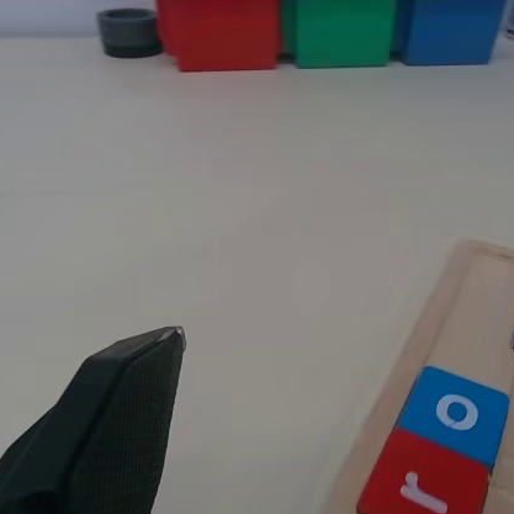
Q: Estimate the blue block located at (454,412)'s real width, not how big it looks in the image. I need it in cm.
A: 3 centimeters
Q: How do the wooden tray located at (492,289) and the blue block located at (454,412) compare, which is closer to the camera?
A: The blue block
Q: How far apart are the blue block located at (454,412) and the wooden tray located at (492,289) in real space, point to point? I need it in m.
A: 0.09 meters
